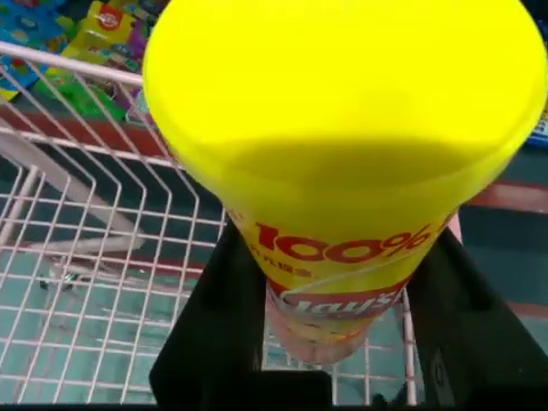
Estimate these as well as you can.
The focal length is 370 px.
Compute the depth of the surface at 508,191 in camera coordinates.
The surface at 508,191 sits about 46.1 centimeters away.
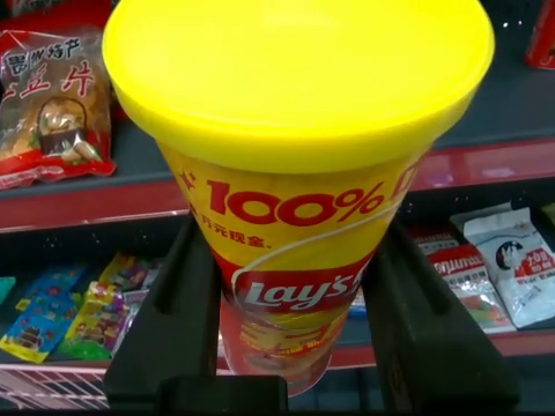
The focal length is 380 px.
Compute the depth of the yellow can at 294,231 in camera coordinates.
The yellow can at 294,231 sits about 6.6 centimeters away.
